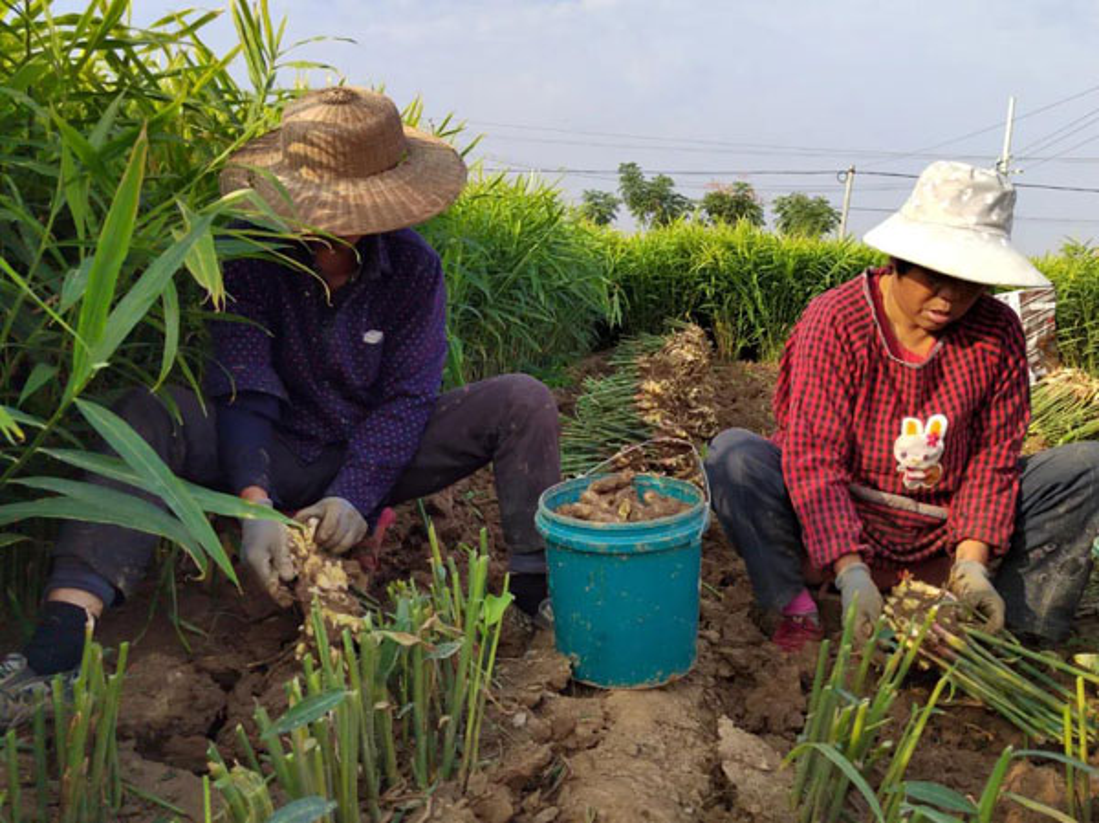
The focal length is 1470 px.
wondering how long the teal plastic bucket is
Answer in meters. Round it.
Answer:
0.3 meters
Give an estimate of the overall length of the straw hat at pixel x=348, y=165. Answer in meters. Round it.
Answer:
0.4 meters
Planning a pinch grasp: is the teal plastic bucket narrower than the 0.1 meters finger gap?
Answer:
No
